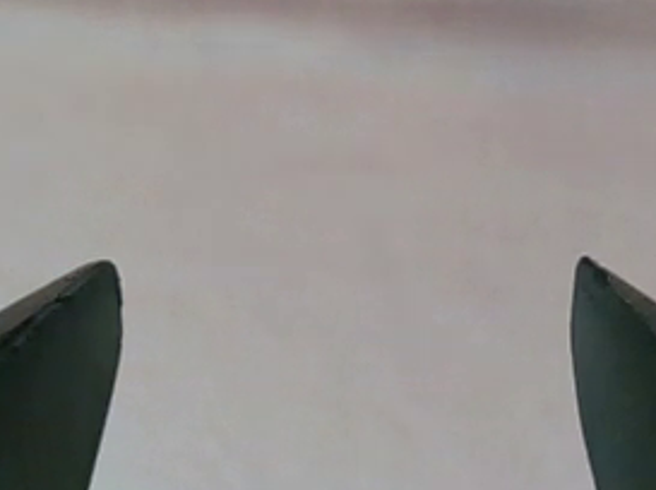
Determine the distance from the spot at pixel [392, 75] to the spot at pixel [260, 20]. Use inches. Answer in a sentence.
Going straight from the spot at pixel [392, 75] to the spot at pixel [260, 20] covers 1.2 in.
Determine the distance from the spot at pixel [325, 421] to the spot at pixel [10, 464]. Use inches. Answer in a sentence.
Going straight from the spot at pixel [325, 421] to the spot at pixel [10, 464] covers 7.3 in.
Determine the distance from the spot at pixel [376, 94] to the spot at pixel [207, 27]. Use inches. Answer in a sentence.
Going straight from the spot at pixel [376, 94] to the spot at pixel [207, 27] covers 1.6 in.
